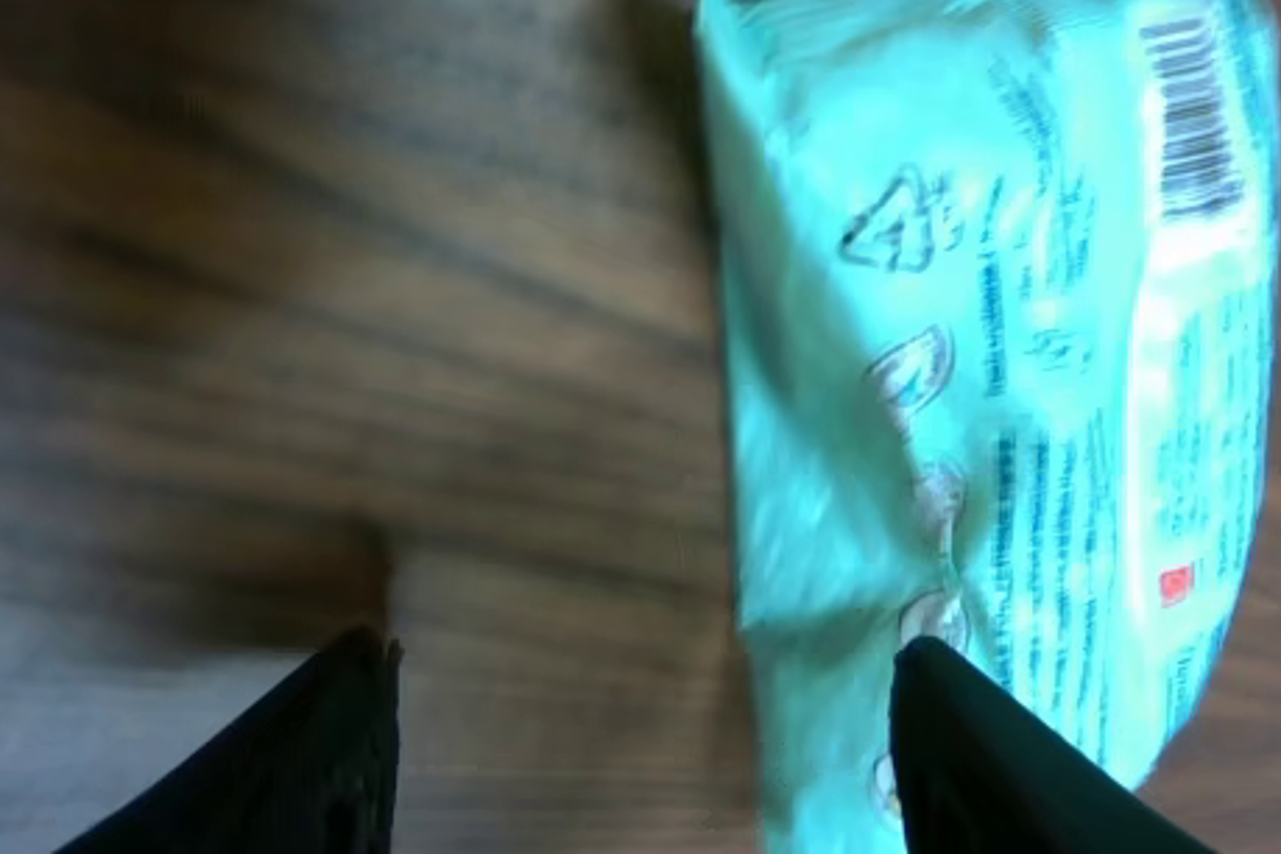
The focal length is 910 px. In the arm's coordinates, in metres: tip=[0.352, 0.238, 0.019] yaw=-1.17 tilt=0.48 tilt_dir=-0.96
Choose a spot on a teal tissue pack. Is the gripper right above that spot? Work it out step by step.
Teal tissue pack: pixel (994, 115)
Where the gripper would land: (581, 566)
Error right in the picture ≈ 0.035 m
Error up in the picture ≈ 0.056 m
Picture right, in the arm's axes = (cos(yaw), sin(yaw)) = (cos(-1.17), sin(-1.17)) = (0.390, -0.921)
Picture up, in the arm's axes = (-sin(yaw), cos(yaw)) = (0.921, 0.390)
Move = error right * picture right + error up * picture up = 0.035 * (0.390, -0.921) + 0.056 * (0.921, 0.390) = (0.065, -0.010) m
New position = tip + move = (0.352, 0.238) + (0.065, -0.010) = (0.417, 0.228) m
Distance to move = sqrt(0.065^2 + (-0.010)^2) = 0.066 m
Lined up (within 0.02 m)? 0.066 >= 0.02, so no
